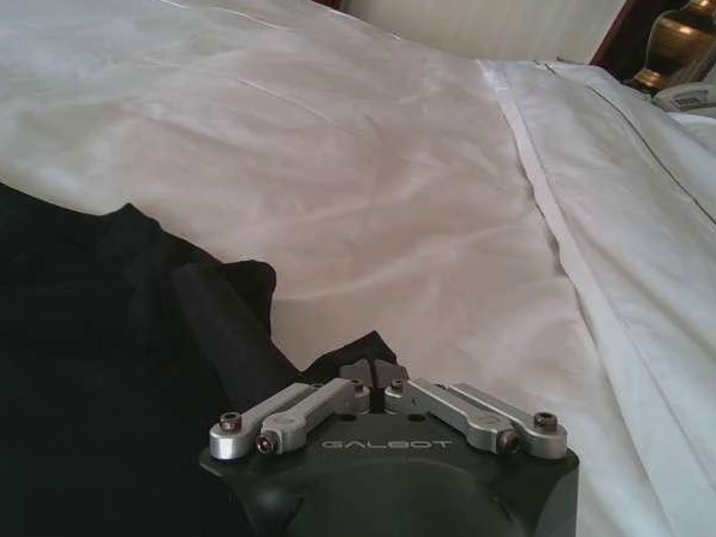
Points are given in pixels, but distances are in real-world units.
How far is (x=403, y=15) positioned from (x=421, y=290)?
9.953 feet

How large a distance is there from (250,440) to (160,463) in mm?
128

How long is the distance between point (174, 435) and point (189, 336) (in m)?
0.062

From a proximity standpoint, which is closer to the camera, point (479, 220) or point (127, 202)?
point (127, 202)

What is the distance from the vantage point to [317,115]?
1.898 ft

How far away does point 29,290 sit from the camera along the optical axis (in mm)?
269

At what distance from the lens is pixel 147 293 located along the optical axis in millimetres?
287

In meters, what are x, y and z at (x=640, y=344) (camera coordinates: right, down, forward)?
(0.208, 0.056, 0.348)

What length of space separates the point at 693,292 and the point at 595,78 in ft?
2.762

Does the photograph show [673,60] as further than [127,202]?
Yes

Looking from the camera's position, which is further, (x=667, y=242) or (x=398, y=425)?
(x=667, y=242)

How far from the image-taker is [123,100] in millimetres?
462

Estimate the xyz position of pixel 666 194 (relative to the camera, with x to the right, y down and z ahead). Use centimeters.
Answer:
(36.5, -8.9, 56.1)

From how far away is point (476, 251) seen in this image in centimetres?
46.0

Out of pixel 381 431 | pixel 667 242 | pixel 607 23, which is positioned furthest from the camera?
pixel 607 23

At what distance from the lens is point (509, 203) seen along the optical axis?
0.585m

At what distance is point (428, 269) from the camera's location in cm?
40.9

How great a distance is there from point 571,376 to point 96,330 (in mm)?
328

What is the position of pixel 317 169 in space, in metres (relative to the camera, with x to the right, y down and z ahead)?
(-0.042, -0.102, 0.486)

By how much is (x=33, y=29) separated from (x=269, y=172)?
349 millimetres

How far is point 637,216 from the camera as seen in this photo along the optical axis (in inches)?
19.34

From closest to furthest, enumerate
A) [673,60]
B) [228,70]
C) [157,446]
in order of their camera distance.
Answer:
1. [157,446]
2. [228,70]
3. [673,60]

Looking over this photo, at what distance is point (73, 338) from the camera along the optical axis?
24.9 cm
